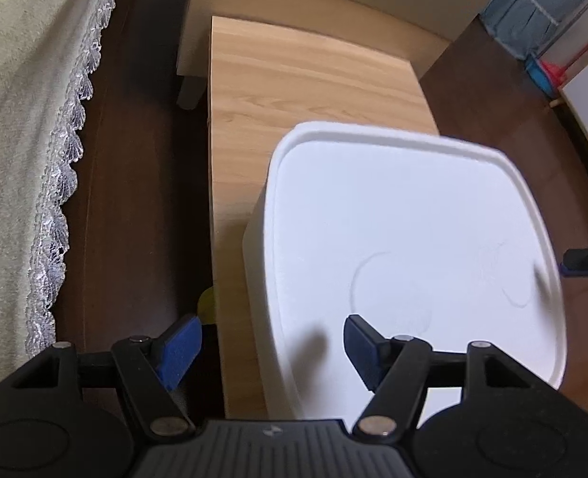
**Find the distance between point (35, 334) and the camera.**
0.213 m

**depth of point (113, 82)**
0.538 m

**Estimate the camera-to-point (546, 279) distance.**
0.281 m

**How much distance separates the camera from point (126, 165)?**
0.490 m

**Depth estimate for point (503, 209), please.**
0.280 m

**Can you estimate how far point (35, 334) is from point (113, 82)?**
0.502 m

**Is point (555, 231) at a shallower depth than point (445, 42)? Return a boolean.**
false

